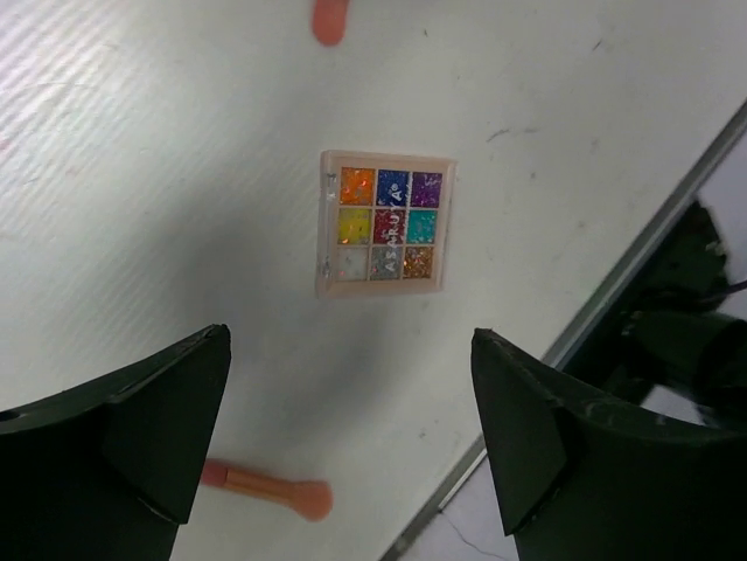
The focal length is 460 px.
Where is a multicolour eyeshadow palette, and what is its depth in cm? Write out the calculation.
Position in the image: (383, 222)
Opposite edges: (384, 294), (388, 155)
Span in the image = sqrt((388 - 384)^2 + (294 - 155)^2) = 139 px
Actual span: about 7.2 cm
Distance from the camera = focal length * actual span / span in the image = 460 * 7.2 / 139 = 23.8 cm
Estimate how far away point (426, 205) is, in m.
0.243
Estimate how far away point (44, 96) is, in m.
0.165
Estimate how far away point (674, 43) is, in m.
0.290
